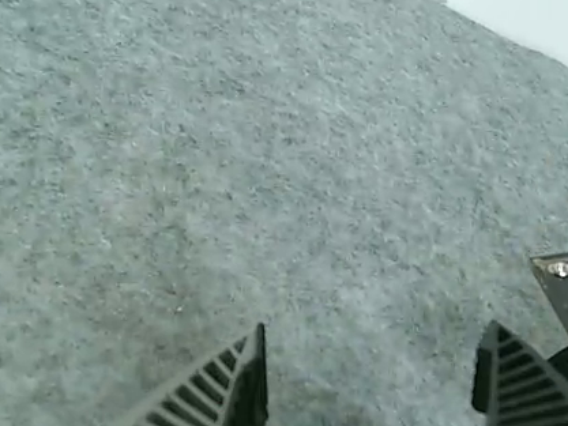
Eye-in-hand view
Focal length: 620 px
* **range to pixel <361, 373>:** 190 millimetres.
* **pixel <3, 170> range from camera:** 168 millimetres.
* **lens-to-pixel <417, 368> distance:** 201 millimetres.
* **camera depth of pixel <206, 159>:** 198 millimetres.
* **depth at pixel <125, 108>:** 196 millimetres.
* **range to pixel <439, 234>:** 231 millimetres.
* **pixel <70, 270> z distance from camera:** 165 millimetres.
